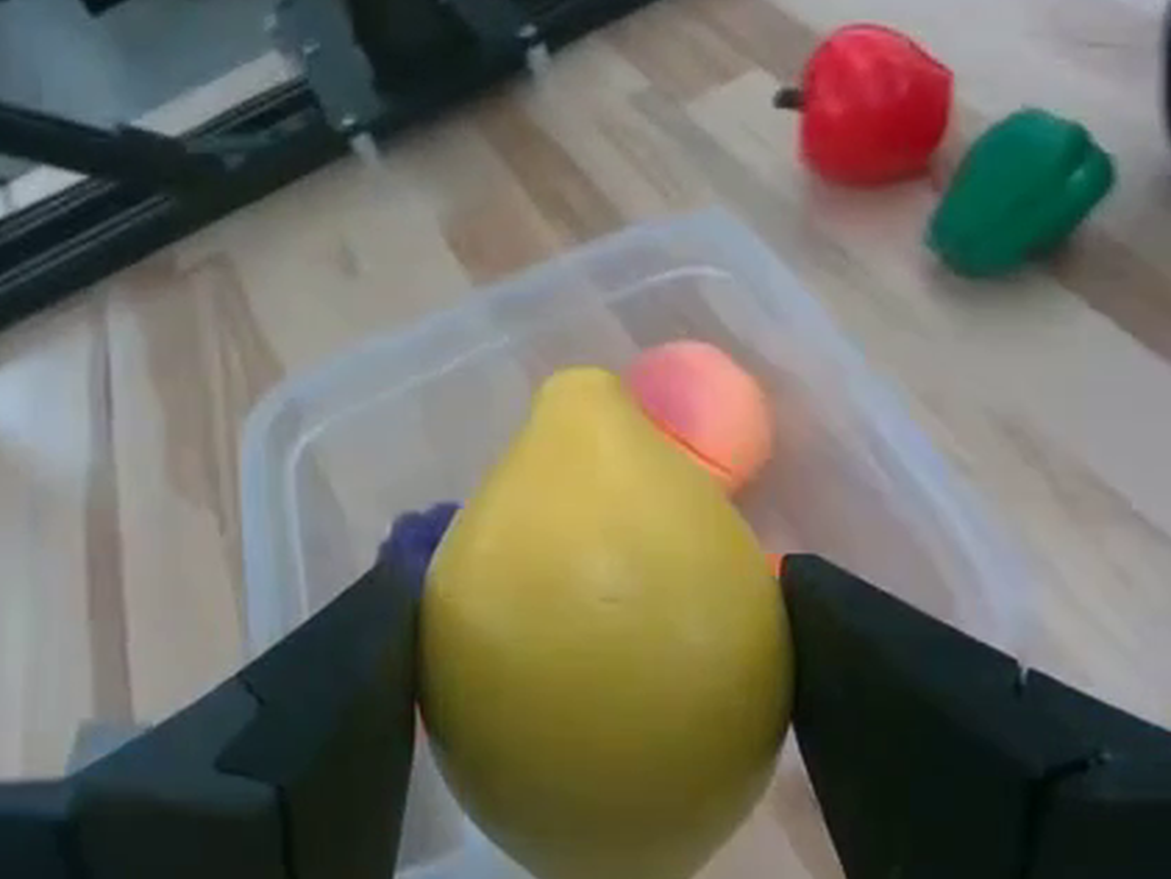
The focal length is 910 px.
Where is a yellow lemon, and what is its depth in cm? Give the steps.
Position in the image: (604, 638)
Opposite edges: (459, 516), (754, 802)
Apparent size = √((754 - 459)² + (802 - 516)²) = 411 px
Real size ≈ 4.3 cm
Depth = focal length · real size / apparent size = 910 · 4.3 / 411 = 9.5 cm
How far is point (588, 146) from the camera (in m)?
0.44
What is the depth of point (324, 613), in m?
0.09
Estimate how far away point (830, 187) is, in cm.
37.1
